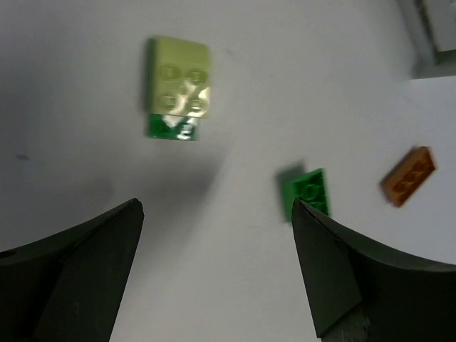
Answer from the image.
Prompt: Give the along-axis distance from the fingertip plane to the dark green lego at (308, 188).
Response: Roughly 5.6cm

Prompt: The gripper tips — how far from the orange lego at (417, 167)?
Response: Roughly 24.9cm

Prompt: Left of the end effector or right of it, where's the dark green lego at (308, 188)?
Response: Right

